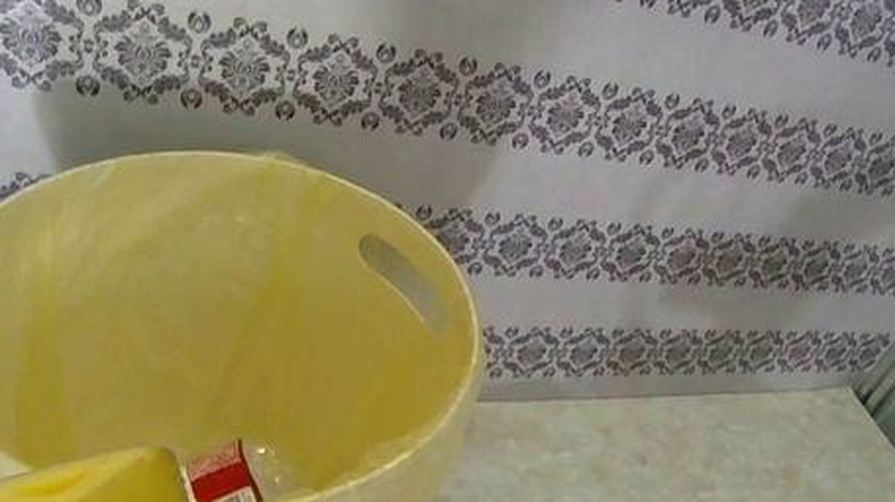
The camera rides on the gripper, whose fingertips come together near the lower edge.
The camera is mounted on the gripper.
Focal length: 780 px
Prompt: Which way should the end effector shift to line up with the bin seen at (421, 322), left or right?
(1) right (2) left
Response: 2

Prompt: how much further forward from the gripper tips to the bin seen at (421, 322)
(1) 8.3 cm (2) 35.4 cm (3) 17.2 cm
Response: 2

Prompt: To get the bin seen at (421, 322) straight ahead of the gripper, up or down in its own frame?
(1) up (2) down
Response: 2

